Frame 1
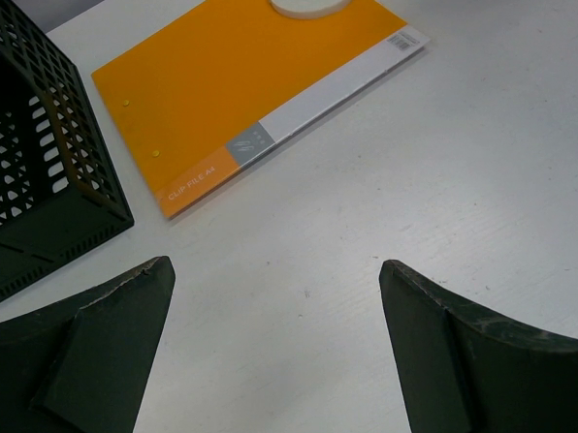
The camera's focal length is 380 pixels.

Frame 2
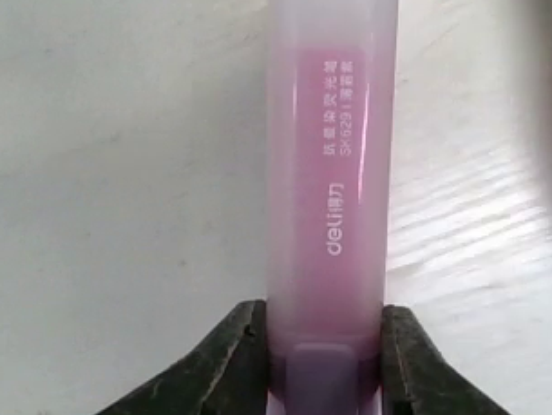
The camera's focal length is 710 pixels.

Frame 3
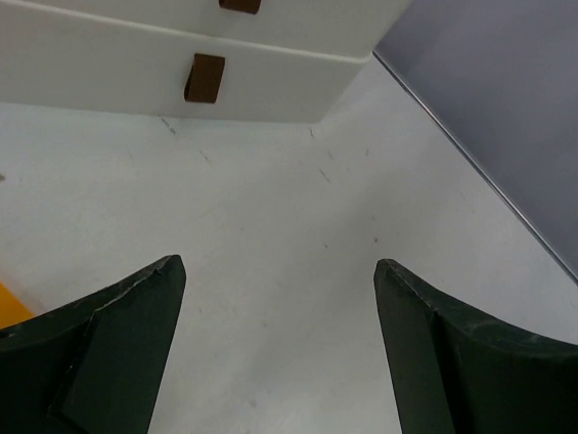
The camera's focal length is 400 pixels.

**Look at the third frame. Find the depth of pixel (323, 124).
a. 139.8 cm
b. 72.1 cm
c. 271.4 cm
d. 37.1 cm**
d. 37.1 cm

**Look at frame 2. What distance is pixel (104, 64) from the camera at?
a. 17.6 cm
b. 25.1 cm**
a. 17.6 cm

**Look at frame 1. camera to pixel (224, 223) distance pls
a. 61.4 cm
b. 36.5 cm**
b. 36.5 cm

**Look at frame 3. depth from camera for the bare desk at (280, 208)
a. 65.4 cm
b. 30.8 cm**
b. 30.8 cm

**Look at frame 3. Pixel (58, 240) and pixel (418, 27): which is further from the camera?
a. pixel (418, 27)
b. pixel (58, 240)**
a. pixel (418, 27)

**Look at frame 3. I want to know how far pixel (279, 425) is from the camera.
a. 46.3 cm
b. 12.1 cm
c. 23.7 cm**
c. 23.7 cm

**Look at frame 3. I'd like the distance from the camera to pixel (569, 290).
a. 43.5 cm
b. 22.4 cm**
a. 43.5 cm

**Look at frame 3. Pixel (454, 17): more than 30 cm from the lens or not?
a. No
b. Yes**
b. Yes

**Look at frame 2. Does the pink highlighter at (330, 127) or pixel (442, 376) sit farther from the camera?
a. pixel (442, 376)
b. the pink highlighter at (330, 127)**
b. the pink highlighter at (330, 127)

